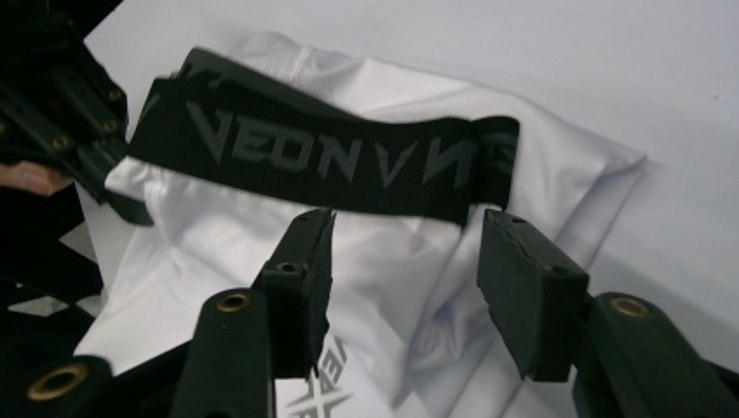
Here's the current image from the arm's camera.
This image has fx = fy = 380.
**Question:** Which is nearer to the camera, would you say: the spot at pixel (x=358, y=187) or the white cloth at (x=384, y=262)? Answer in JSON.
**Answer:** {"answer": "white cloth at (x=384, y=262)"}

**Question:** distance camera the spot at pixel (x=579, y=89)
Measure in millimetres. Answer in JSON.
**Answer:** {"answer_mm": 151}

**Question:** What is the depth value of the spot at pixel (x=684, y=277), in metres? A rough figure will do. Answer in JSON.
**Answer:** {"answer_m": 0.11}

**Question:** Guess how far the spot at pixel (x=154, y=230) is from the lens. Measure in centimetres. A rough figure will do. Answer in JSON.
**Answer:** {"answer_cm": 22}

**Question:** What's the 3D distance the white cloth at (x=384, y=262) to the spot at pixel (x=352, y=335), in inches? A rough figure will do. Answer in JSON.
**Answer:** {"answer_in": 1}

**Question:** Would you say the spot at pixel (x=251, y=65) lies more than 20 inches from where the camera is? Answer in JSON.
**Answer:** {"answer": false}

